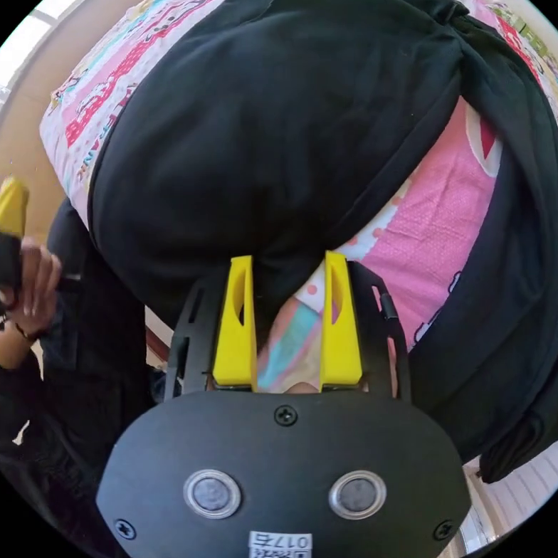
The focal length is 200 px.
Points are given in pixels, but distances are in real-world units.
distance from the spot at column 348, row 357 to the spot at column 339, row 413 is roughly 0.024 meters
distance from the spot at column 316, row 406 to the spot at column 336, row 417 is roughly 0.006 meters
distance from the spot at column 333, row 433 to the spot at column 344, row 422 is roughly 0.004 meters
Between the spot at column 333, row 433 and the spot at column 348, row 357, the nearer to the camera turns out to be the spot at column 333, row 433.
